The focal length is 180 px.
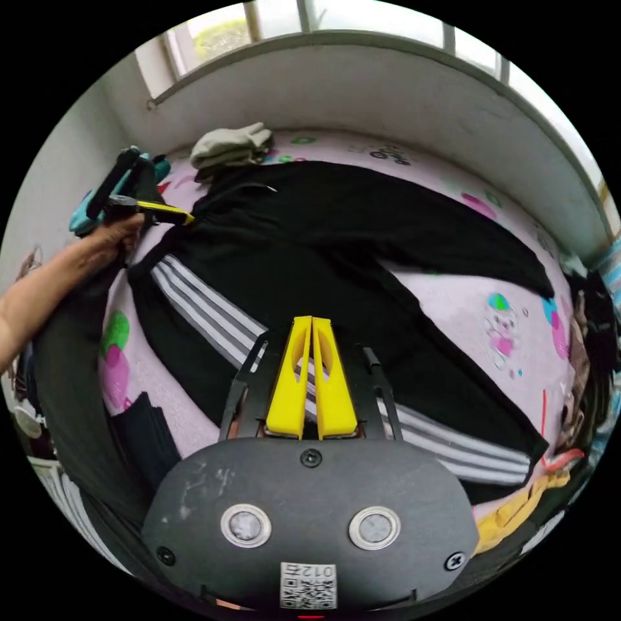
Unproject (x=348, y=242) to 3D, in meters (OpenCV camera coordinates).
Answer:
(0.050, -0.097, 0.227)

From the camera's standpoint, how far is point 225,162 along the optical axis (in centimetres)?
33.8

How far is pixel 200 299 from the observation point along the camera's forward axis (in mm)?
244

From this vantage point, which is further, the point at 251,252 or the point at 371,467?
the point at 251,252

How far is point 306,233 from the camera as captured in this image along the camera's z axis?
0.881 feet

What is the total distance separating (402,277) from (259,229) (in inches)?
9.53

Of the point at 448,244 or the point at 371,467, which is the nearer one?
the point at 371,467

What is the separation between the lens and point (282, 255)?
257mm

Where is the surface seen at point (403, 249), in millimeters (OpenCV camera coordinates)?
(129, -93, 224)

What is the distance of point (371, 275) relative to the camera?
0.767ft

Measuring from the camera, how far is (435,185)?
322 millimetres

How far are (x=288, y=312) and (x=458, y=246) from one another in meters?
0.32

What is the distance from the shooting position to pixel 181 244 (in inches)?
11.25

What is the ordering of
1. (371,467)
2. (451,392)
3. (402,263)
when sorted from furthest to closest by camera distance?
1. (402,263)
2. (451,392)
3. (371,467)

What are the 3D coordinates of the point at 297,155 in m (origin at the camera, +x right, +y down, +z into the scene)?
(-0.038, -0.448, 0.389)

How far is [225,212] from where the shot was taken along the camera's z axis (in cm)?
30.5

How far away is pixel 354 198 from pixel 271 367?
1.111ft

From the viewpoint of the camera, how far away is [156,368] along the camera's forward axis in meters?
0.22

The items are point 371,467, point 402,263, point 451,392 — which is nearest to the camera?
point 371,467

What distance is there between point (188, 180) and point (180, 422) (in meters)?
0.68

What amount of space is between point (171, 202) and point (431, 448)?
803 mm

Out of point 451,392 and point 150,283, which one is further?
point 150,283

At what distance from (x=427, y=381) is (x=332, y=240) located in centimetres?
22.7
